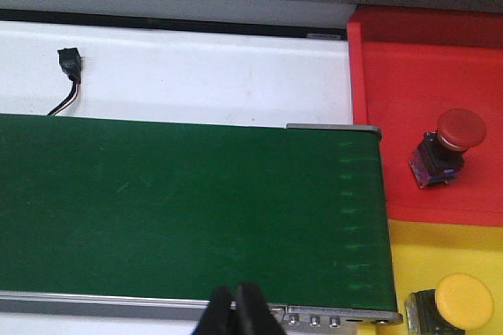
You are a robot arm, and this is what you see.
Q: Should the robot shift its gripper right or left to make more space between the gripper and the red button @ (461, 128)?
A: left
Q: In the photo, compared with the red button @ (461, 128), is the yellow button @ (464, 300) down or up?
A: down
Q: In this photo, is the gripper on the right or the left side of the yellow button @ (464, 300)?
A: left
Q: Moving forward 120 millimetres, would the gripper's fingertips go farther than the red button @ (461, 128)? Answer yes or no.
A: No.
